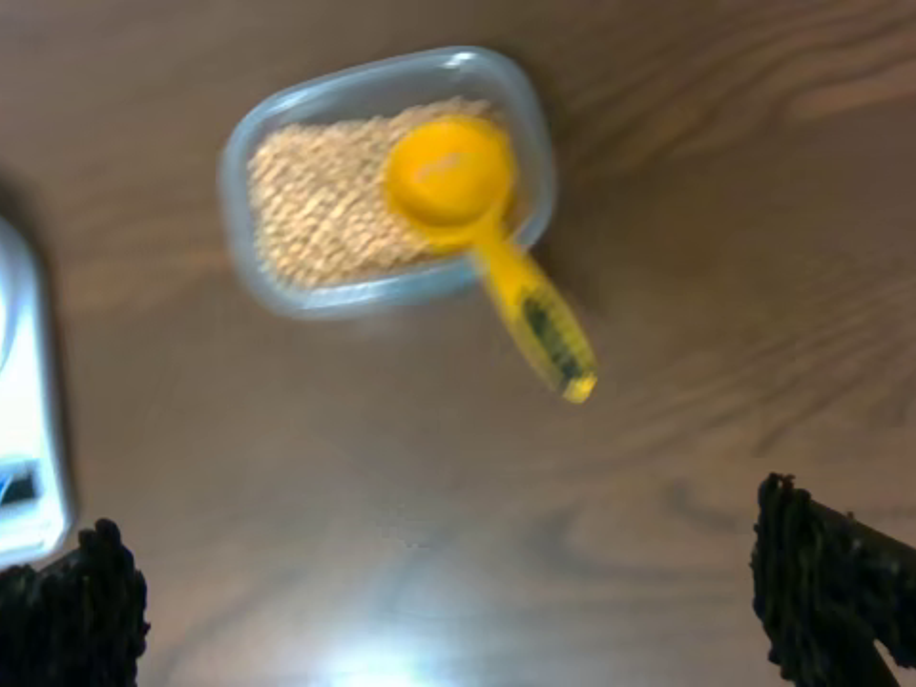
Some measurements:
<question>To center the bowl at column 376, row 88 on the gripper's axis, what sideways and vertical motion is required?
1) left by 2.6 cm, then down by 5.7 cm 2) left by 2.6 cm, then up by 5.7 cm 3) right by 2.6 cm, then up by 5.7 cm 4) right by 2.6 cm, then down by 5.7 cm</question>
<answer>2</answer>
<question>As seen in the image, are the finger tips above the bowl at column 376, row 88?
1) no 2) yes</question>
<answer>1</answer>
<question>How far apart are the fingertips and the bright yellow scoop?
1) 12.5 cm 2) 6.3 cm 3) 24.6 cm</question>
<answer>3</answer>
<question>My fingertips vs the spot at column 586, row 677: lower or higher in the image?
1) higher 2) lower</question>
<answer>1</answer>
